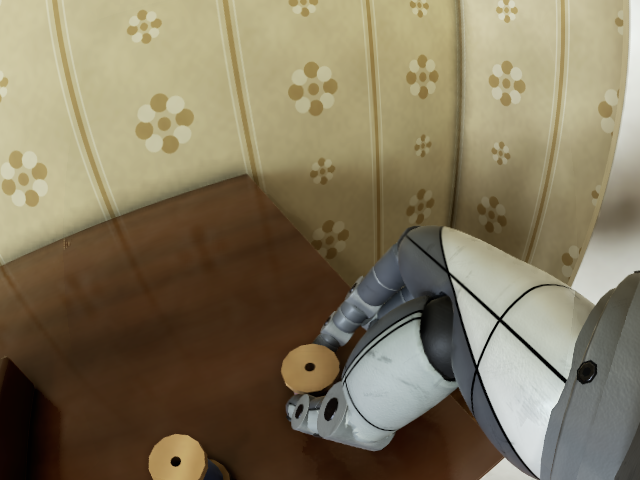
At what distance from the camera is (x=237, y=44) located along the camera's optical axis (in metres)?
0.44

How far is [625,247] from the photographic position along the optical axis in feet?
0.55

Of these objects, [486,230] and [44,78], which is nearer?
[44,78]

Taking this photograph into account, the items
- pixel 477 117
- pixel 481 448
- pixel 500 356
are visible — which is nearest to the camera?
pixel 500 356

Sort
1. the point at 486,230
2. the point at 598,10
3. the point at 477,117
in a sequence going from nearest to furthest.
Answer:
the point at 598,10, the point at 477,117, the point at 486,230

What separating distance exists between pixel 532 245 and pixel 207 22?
776 mm

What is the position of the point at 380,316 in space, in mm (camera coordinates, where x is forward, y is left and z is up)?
(169, -32, -41)

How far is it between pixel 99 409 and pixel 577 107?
773 millimetres

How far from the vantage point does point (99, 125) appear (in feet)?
1.31

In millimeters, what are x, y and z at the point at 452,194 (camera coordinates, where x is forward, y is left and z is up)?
(829, -358, 123)

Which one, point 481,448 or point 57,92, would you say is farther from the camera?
point 57,92

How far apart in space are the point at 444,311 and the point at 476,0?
75.2cm

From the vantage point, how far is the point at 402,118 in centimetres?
64.4

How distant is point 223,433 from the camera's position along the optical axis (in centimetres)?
17.6

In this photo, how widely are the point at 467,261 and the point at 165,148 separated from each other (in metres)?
0.50

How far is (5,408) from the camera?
0.461 ft

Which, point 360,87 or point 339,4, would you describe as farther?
point 360,87

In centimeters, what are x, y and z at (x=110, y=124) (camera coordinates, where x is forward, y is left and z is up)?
(40.6, 32.0, 17.6)

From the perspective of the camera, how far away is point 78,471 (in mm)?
140

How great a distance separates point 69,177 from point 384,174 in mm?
610

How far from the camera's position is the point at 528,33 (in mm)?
451

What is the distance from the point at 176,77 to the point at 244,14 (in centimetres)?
14.6

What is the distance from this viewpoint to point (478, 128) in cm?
67.3
